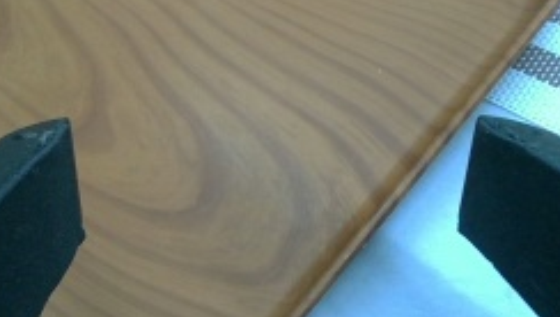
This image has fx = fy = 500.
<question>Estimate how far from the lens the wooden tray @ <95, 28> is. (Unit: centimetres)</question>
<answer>19 centimetres</answer>
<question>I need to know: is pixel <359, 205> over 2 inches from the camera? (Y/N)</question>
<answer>Y</answer>
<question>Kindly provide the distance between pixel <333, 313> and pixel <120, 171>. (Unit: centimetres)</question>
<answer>8 centimetres</answer>
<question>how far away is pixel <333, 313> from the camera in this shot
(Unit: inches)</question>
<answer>5 inches</answer>
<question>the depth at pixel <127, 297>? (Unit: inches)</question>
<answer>5 inches</answer>
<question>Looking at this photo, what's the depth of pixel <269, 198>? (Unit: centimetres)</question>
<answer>15 centimetres</answer>
